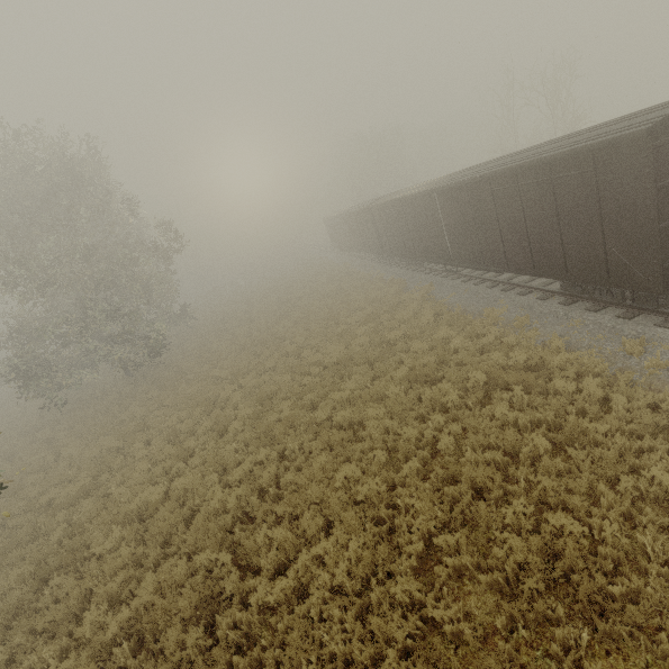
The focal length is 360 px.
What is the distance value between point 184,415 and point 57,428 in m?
10.6

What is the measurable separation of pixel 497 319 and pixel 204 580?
11.9 metres

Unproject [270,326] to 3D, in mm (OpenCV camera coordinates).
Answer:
(-4539, -562, 25283)

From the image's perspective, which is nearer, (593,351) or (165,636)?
(165,636)

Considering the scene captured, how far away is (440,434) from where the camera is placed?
9140mm

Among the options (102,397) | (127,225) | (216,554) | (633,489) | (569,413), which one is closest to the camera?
(633,489)

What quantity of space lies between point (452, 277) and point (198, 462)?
49.3 ft

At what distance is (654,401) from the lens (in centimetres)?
785

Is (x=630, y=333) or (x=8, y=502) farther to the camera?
(x=8, y=502)

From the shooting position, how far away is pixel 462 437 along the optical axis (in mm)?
9068

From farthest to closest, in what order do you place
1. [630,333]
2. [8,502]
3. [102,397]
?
[102,397]
[8,502]
[630,333]

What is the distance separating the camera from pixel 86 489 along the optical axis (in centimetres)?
1246

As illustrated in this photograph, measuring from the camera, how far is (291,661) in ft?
17.7

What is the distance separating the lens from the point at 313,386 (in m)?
13.6

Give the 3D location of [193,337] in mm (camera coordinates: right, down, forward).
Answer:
(-12020, 278, 30594)

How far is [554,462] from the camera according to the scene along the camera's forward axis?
7.19 meters

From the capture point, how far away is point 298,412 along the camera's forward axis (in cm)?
1242

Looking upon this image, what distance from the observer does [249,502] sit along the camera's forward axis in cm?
902

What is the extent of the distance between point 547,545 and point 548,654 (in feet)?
5.09

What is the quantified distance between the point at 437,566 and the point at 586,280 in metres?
8.64

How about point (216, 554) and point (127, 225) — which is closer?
point (216, 554)

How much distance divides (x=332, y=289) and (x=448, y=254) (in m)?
12.1

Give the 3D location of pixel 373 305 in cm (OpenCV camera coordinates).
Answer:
(220, -166, 2032)
